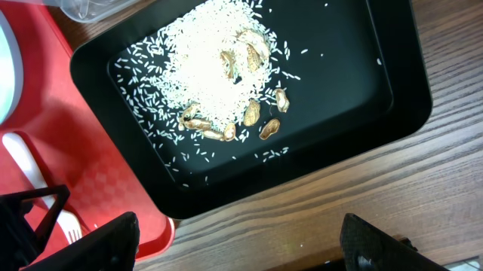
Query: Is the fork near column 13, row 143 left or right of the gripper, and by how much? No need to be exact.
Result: 25 cm left
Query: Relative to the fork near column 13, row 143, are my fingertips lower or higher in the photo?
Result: Lower
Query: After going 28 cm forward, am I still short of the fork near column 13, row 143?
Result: No
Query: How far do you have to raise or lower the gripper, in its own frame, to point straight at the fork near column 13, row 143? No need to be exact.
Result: 5 cm down
